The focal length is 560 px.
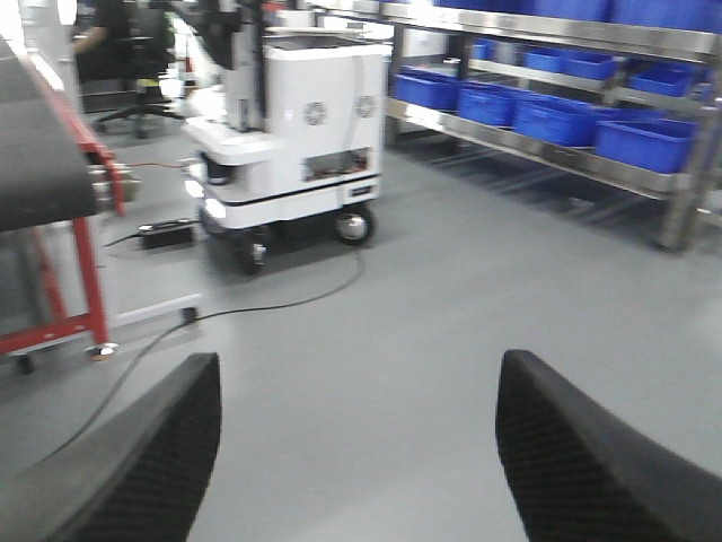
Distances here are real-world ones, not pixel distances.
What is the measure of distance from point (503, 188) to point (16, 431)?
2666 millimetres

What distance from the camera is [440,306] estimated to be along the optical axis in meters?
2.052

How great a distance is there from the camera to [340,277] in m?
2.237

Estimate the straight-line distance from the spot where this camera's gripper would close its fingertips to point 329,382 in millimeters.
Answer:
1569

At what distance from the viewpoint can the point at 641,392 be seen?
5.437 feet

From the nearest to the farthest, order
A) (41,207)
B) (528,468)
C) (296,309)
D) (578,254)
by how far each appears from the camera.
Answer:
(528,468) → (41,207) → (296,309) → (578,254)

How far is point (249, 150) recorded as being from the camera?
199.4 centimetres

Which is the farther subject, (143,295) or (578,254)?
(578,254)

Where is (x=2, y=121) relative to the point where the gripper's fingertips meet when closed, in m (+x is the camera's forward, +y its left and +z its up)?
(0.987, 0.706, 0.292)

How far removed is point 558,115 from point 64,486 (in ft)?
9.514

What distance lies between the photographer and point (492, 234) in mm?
2664

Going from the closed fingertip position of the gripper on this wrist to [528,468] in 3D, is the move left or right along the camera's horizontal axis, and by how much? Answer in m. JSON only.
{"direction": "right", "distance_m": 0.031}

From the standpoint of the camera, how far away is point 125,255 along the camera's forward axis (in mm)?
2381

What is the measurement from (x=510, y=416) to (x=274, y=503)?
50.97 inches

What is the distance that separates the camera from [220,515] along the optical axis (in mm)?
1237

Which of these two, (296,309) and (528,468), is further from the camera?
(296,309)

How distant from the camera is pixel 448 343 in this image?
1.842m

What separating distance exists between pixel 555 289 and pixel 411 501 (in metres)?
1.199

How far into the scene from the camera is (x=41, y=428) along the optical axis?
1311 millimetres

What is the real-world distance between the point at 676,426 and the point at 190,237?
6.502ft

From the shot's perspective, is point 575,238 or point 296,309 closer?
point 296,309

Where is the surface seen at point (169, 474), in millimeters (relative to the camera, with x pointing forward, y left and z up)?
(89, 30, -35)

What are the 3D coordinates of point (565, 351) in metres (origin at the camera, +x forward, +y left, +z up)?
(1.825, -0.667, -0.318)

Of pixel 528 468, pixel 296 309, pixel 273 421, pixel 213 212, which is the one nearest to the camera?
pixel 528 468

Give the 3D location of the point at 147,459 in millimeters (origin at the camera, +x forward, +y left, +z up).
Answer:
(80, 30, -29)

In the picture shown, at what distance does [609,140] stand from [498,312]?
41.32 inches

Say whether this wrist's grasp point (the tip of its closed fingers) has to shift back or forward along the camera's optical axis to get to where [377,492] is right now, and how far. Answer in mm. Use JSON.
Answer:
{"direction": "forward", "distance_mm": 1183}
